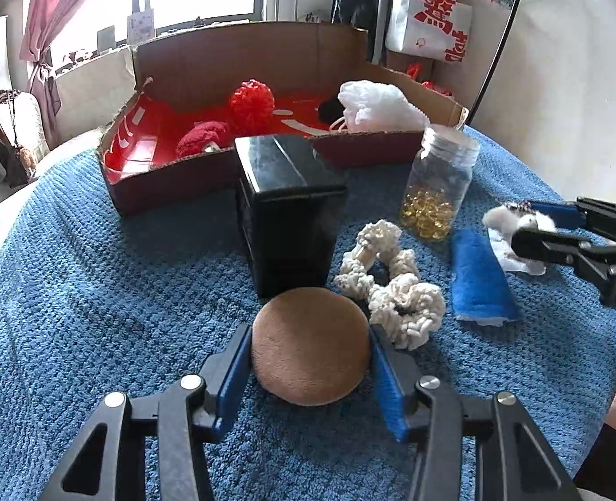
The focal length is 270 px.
<question>Roughly how far is the brown puff at [311, 346] from the spot at [328, 363] in the actual scene in mm? Leave out the unit.</question>
<answer>10</answer>
<question>distance from camera to the spot at [160, 129] in mm? Leave out the unit.</question>
<answer>284</answer>
<question>What's the depth of the brown puff at [311, 346] in this frame in mm? Leave out the unit.</question>
<answer>106</answer>
<question>the spot at [292, 364] further than 200 millimeters from cam
Return a boolean.</question>
<answer>false</answer>
<question>Need depth of the spot at [328, 363] from the camera. Answer in mm. Leave out the unit.</question>
<answer>102</answer>
<question>Based on this photo, what's the distance between the spot at [254, 490] and the spot at [306, 321] in mm? Leave out the unit.</question>
<answer>80</answer>
<question>Compare the depth of the spot at [474, 394] and the spot at [254, 490]; which is closer to the camera?</question>
<answer>spot at [254, 490]</answer>
<question>So is the spot at [256, 341] further from the camera than 210 millimeters, would you say? Return a boolean.</question>
<answer>false</answer>
